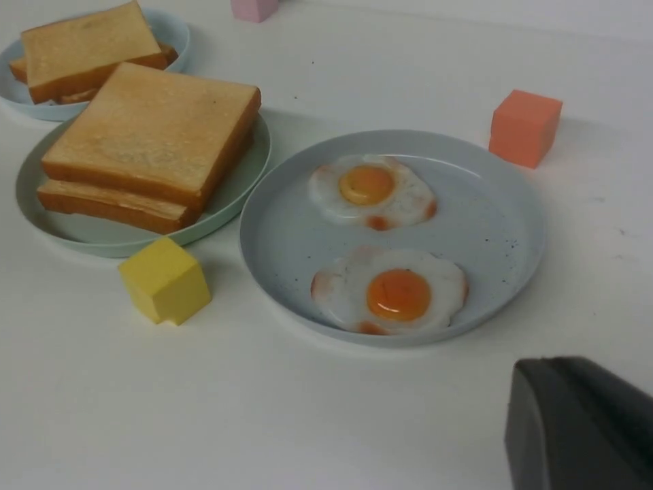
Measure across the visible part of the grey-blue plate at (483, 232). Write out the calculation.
Physical span ≈ 18.5 cm
Opposite edges: (240, 238), (545, 238)
Span in the image = 545 − 240 = 305 px
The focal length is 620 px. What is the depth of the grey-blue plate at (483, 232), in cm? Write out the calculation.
Depth = focal length × physical span / span in the image = 620 × 18.5 / 305 = 37.6 cm
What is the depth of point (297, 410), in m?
0.321
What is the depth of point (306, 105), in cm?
51.9
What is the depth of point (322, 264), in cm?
38.6
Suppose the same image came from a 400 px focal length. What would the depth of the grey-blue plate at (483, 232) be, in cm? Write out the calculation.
Depth = focal length × physical span / span in the image = 400 × 18.5 / 305 = 24.3 cm
